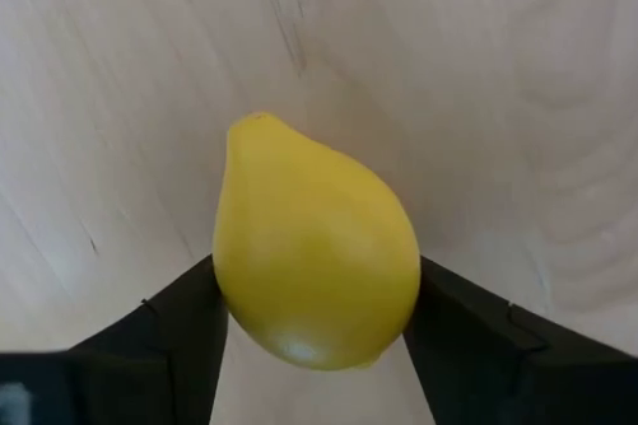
- Before I do anything, I need to know how wide the yellow lemon-like fruit is. Answer in a sentence.
- I'd say 4.0 cm.
- Depth estimate for the yellow lemon-like fruit, please. Tell me briefly.
- Roughly 7.3 cm.
